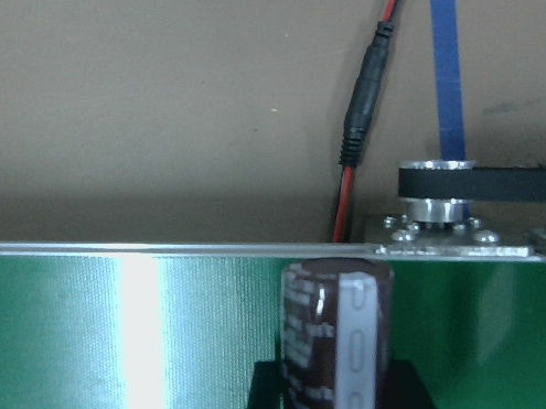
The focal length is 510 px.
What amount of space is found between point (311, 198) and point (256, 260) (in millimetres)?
71

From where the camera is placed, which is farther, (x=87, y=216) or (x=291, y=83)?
(x=87, y=216)

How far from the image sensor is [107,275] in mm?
167

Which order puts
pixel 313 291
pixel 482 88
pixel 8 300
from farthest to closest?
1. pixel 482 88
2. pixel 8 300
3. pixel 313 291

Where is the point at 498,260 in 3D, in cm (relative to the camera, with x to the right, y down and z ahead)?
(6.6, 1.6, 14.6)

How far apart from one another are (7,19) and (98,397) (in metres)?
0.173

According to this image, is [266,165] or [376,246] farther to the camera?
[266,165]

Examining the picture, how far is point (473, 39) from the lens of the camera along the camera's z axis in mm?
205

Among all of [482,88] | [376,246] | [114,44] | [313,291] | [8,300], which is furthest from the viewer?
[114,44]

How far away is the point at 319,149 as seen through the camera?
220 mm

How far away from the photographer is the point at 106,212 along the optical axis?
238mm

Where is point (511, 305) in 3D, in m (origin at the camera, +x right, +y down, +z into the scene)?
(0.070, 0.030, 0.148)

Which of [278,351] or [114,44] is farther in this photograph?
[114,44]

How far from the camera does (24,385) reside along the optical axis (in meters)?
0.177

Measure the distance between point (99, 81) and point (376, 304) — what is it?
168 millimetres

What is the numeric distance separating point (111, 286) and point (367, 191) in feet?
0.362

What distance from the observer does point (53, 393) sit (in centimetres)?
17.6

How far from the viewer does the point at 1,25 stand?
0.236 meters

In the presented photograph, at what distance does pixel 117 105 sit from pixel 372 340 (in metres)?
0.161

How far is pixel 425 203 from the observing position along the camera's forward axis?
176 mm

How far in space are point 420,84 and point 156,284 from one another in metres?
0.133

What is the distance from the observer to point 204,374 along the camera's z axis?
16.6cm

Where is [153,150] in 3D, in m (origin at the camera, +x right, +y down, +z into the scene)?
(-0.053, -0.024, 0.232)
